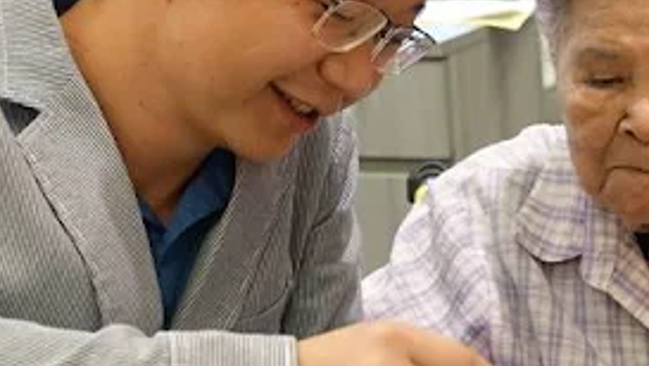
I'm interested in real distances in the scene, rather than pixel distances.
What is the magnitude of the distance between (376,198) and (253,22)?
2.47 meters

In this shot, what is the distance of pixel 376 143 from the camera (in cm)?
406

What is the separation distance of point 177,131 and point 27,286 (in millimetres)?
213

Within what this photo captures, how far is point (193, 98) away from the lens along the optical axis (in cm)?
166

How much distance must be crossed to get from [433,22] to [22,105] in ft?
8.01

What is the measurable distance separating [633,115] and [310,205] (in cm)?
36

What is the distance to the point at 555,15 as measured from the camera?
2.02 meters

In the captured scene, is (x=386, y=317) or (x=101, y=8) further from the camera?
(x=386, y=317)

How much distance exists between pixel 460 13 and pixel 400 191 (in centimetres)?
45

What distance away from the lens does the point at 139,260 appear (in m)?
1.68

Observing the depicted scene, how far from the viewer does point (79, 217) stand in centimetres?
164

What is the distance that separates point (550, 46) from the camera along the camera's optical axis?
6.73 feet

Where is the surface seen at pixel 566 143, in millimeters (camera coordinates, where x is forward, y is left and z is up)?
(2065, -275, 45)

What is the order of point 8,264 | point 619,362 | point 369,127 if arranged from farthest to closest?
point 369,127, point 619,362, point 8,264

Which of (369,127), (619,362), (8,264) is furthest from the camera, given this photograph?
(369,127)

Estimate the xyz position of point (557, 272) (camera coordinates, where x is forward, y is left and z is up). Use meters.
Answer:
(2.02, -0.26, -0.10)

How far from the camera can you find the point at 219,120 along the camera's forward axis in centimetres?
166

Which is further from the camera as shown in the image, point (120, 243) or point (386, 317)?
point (386, 317)

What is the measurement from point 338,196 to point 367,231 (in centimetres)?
215

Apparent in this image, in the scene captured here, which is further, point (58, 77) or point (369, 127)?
point (369, 127)

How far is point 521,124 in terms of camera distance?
430cm

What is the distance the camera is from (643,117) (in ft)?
6.34

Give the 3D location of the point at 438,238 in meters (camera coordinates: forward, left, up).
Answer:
(2.08, -0.13, -0.06)
